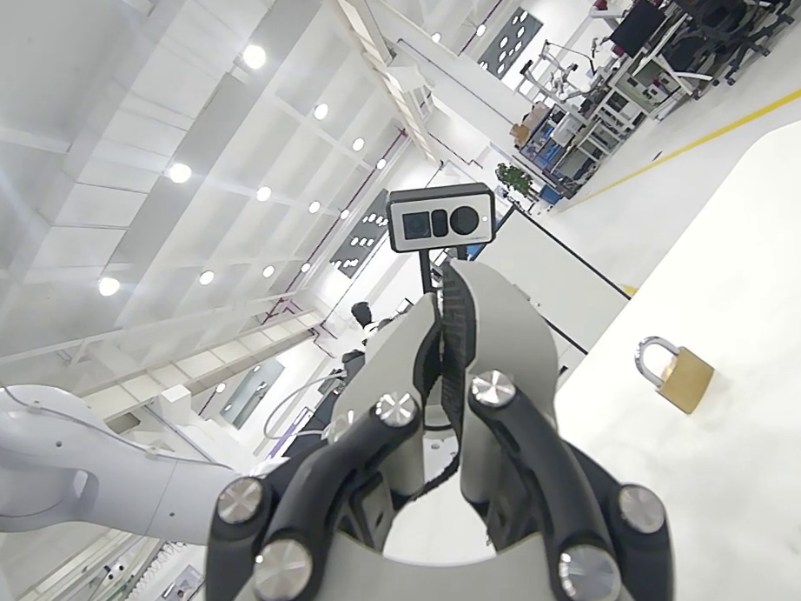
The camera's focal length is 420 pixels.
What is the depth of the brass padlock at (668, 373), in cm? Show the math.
Real size ≈ 4.3 cm
Endpoints: (656, 390), (687, 349)
Size in pixels = sqrt((687 - 656)^2 + (390 - 349)^2) = 51 px
Depth = focal length * real size / size in pixels = 420 * 4.3 / 51 = 35.4 cm
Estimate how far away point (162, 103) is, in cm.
327.9
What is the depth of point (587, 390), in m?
0.523
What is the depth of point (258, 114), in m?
4.281
